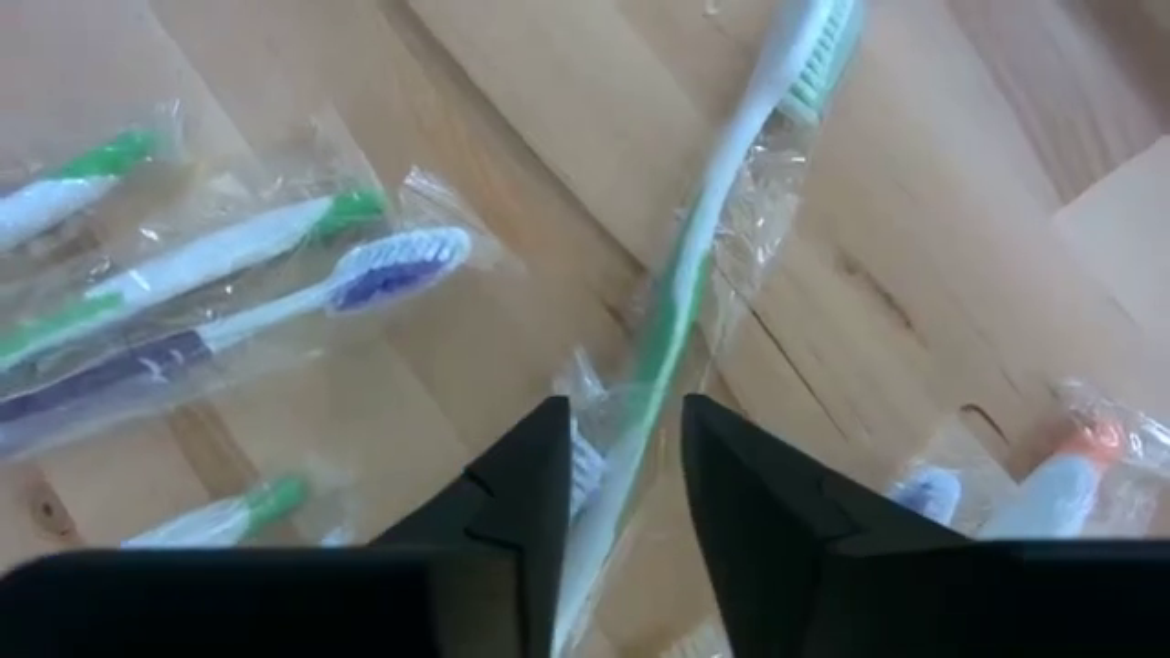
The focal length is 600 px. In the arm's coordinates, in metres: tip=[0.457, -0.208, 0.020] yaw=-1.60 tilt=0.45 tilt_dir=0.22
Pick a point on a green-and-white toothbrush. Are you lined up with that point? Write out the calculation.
Green-and-white toothbrush: at (686, 275)
Where the gripper would land: (641, 419)
Error right in the picture: about 0.009 m
Error up in the picture: about 0.030 m
Picture right, in the arm's axes = (cos(yaw), sin(yaw)) = (cos(-1.60), sin(-1.60)) = (-0.029, -1.000)
Picture up, in the arm's axes = (-sin(yaw), cos(yaw)) = (1.000, -0.029)
Move = error right * picture right + error up * picture up = 0.009 * (-0.029, -1.000) + 0.030 * (1.000, -0.029) = (0.030, -0.010) m
Goal = tip + move = (0.457, -0.208) + (0.030, -0.010) = (0.487, -0.218) m
Distance to move = sqrt(0.030^2 + (-0.010)^2) = 0.032 m
Lined up (within 0.02 m)? 0.032 >= 0.02, so no
